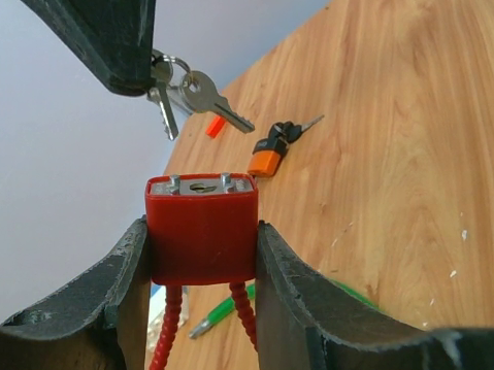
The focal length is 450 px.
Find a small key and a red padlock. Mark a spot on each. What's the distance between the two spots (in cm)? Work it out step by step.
Small key: pixel (203, 98), depth: about 14.8 cm
Red padlock: pixel (200, 206), depth: about 12.8 cm
Offset in the image plane: about 3.4 cm
Depth offset = 14.8 - 12.8 = 2.0 cm
Straight-line distance = sqrt(offset in the image plane^2 + depth offset^2) = sqrt(3.4^2 + 2.0^2) = 3.9 cm
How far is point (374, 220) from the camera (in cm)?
34.5
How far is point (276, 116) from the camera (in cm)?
59.8
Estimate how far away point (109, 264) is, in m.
0.101
